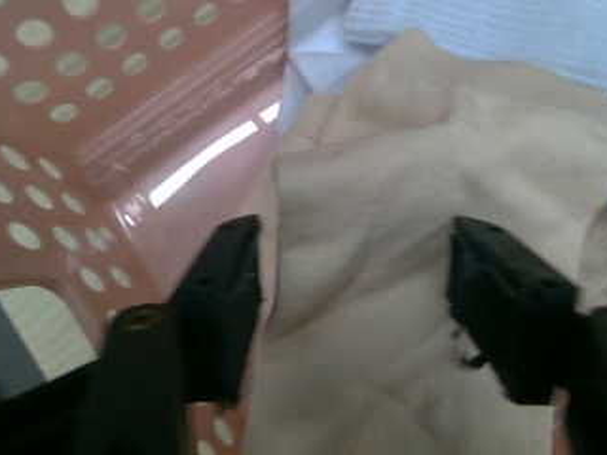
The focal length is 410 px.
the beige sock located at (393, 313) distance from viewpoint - 3.7 inches
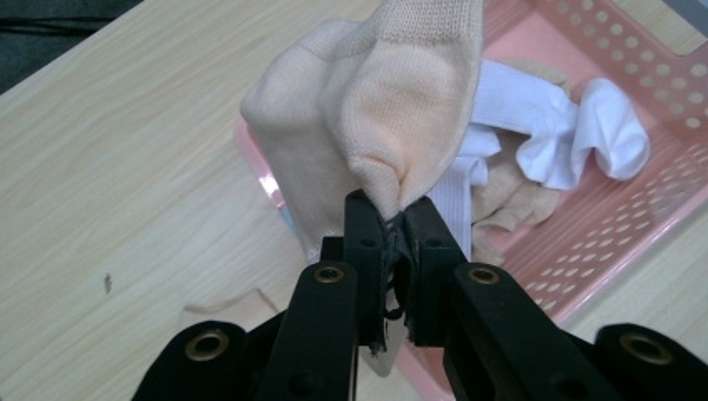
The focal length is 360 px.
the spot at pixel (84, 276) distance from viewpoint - 11.7 inches
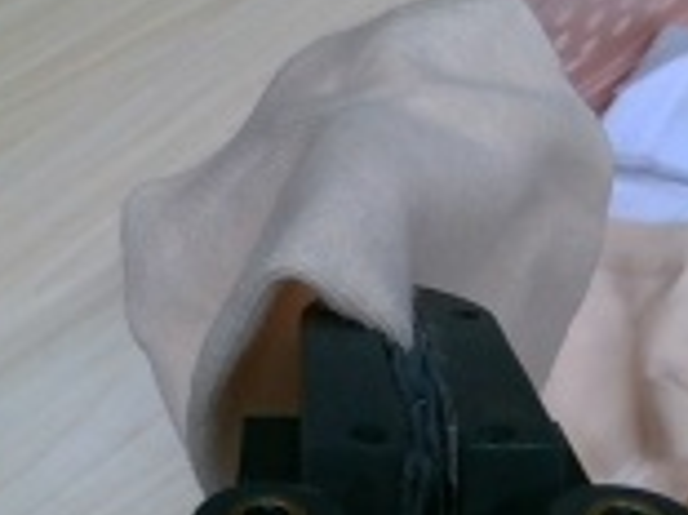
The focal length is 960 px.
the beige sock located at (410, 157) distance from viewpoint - 5.4 inches
